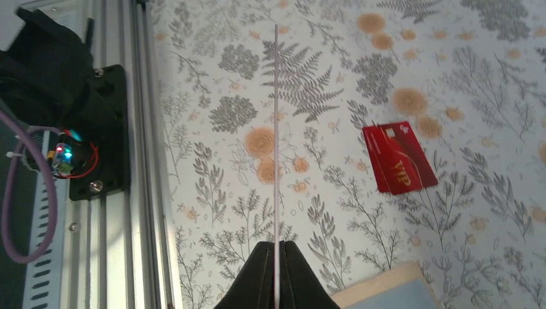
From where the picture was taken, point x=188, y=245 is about 302 mm away.
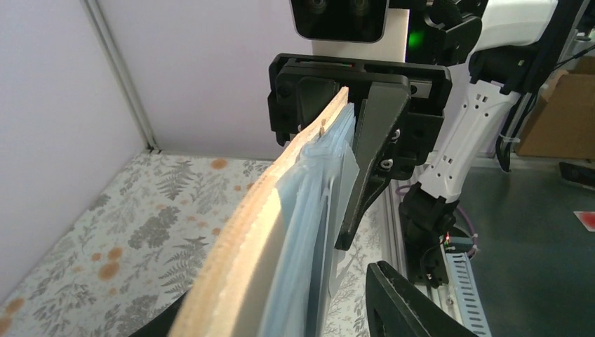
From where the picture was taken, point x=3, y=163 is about 550 mm away.
